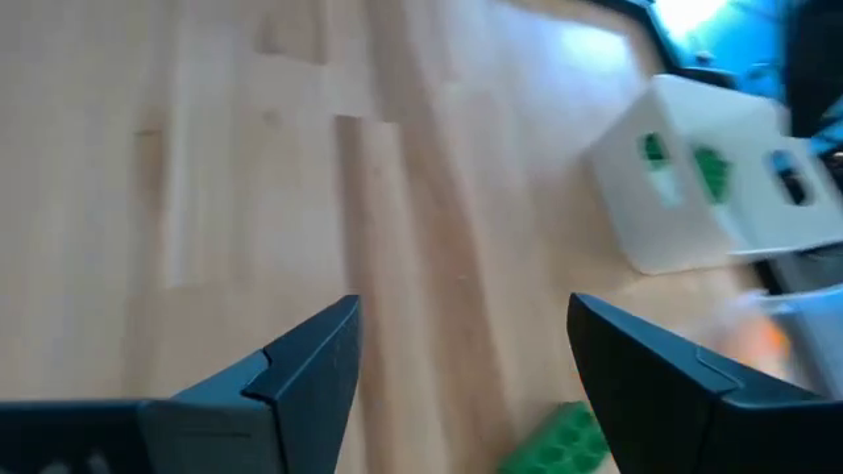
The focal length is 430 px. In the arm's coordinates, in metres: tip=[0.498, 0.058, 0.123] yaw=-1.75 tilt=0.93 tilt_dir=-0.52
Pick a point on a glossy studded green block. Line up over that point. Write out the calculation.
Glossy studded green block: pixel (567, 448)
Where the gripper would land: (346, 386)
Offset right in the picture ≈ 0.118 m
Offset up in the picture ≈ -0.026 m
Picture right, in the arm's axes = (cos(yaw), sin(yaw)) = (cos(-1.75), sin(-1.75)) = (-0.178, -0.984)
Picture up, in the arm's axes = (-sin(yaw), cos(yaw)) = (0.984, -0.178)
Move = offset right * picture right + offset up * picture up = 0.118 * (-0.178, -0.984) + (-0.026) * (0.984, -0.178) = (-0.047, -0.111) m
Goal = tip + move = (0.498, 0.058) + (-0.047, -0.111) = (0.451, -0.053) m
Distance to move = sqrt((-0.047)^2 + (-0.111)^2) = 0.121 m
Lined up before the move (within 0.02 m)? 0.121 >= 0.02, so no
